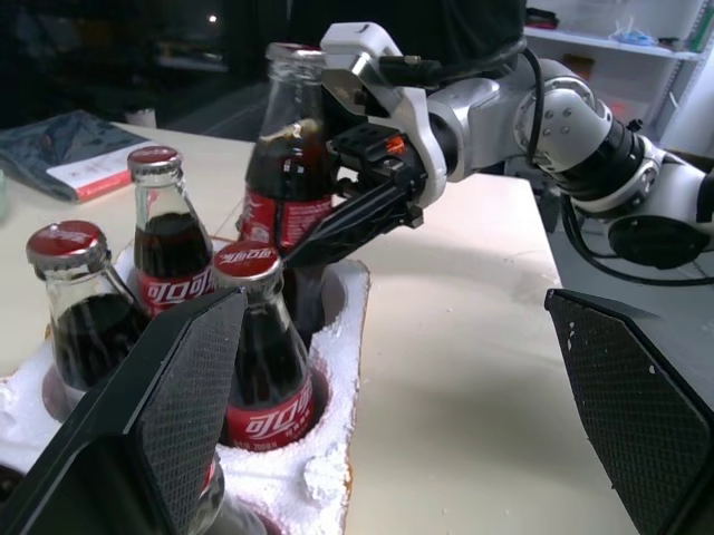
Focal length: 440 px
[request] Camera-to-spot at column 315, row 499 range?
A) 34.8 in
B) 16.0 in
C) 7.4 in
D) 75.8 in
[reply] C
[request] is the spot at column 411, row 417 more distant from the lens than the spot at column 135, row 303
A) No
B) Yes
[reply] B
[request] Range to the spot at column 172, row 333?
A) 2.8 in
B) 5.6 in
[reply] A
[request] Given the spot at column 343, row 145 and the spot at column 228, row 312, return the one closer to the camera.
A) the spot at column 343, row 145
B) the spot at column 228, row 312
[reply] B
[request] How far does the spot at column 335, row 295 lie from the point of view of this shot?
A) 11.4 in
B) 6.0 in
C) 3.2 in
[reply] A
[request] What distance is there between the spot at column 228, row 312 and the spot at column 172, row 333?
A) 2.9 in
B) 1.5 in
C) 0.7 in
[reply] C
